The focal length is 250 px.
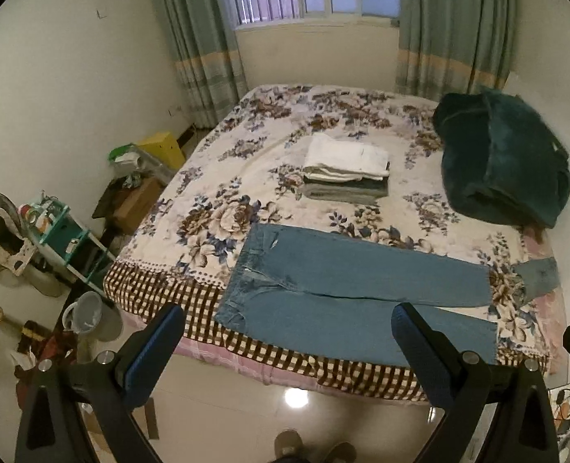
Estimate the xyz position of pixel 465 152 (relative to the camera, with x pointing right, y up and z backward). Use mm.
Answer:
(700, 306, -754)

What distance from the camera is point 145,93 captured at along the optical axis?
1623mm

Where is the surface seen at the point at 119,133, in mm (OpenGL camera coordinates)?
(-1264, 746, -1505)

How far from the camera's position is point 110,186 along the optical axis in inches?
57.04

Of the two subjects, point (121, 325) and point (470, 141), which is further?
point (121, 325)

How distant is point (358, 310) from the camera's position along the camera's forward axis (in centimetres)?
65.0

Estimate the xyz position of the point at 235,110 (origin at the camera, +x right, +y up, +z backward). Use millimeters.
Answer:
(-327, 788, -1483)

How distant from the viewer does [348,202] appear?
90.8 cm

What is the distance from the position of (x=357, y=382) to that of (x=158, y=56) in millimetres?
2531

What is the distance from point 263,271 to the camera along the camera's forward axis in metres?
0.757

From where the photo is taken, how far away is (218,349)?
0.651 metres

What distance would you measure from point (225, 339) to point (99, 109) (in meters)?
1.747

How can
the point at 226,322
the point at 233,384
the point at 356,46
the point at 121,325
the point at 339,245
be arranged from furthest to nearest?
the point at 356,46, the point at 121,325, the point at 233,384, the point at 339,245, the point at 226,322

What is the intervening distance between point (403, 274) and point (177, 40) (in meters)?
2.353

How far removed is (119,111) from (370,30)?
76.28 inches

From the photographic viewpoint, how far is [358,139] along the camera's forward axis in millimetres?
1132

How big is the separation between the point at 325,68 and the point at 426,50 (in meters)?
0.798

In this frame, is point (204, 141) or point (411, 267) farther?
point (204, 141)

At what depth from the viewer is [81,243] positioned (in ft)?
3.520

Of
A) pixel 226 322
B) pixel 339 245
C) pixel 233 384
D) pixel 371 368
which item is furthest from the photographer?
pixel 233 384

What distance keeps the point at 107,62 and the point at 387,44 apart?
202.2 centimetres

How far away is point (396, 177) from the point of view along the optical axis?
0.958 metres

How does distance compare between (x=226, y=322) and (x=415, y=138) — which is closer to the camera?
(x=226, y=322)
